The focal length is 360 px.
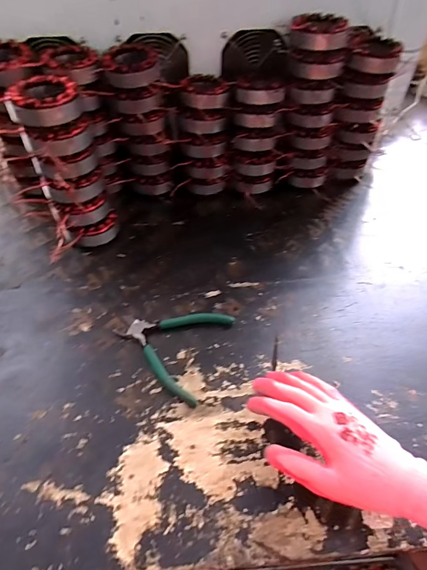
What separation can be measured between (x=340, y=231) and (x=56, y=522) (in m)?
0.563

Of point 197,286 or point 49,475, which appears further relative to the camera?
point 197,286

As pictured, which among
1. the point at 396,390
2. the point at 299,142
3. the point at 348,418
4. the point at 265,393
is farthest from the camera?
the point at 299,142

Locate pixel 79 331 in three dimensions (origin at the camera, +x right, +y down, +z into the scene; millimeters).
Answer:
(-180, 62, 477)

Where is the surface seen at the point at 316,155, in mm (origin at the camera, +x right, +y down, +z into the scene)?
(187, -236, 652)

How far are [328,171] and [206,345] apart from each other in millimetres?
452

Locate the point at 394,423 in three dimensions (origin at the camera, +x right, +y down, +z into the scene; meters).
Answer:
(0.200, 0.154, 0.401)

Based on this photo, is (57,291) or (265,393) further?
(57,291)

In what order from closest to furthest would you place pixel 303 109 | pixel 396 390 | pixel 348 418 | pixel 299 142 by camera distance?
pixel 348 418 < pixel 396 390 < pixel 303 109 < pixel 299 142

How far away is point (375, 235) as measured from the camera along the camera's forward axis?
65.6 centimetres

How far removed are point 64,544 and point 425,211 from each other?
28.82 inches

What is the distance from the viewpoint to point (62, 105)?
16.79 inches

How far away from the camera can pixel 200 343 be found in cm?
46.9

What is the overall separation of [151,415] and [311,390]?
179mm

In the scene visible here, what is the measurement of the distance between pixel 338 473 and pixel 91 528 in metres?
0.230

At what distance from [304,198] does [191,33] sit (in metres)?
0.340

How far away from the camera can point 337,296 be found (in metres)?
0.530

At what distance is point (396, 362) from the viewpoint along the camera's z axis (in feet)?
1.490

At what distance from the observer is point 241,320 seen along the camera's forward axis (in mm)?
493

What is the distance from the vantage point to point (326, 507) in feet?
1.123

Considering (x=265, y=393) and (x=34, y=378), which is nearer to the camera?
(x=265, y=393)

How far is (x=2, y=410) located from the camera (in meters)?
0.402

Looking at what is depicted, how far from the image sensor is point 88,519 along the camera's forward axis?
1.099 ft
